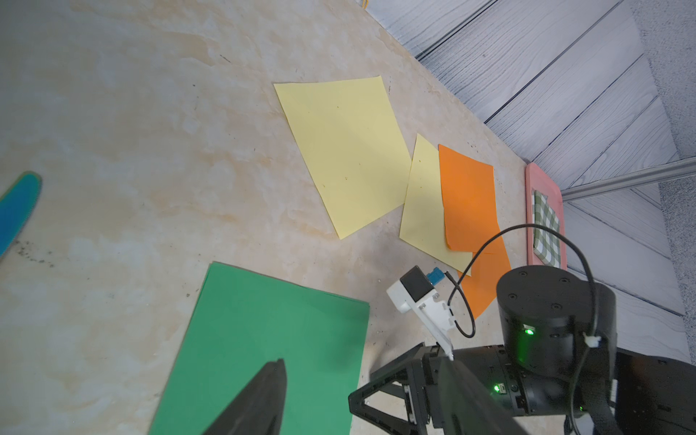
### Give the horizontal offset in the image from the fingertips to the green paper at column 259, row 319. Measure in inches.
3.8 in left

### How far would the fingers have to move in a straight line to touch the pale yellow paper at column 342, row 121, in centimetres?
31.0 cm

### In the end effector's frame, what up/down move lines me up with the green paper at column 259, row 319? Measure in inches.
3.8 in down

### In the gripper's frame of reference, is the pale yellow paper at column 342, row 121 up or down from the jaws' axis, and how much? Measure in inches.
2.4 in up

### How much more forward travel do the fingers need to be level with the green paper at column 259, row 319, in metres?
0.117 m

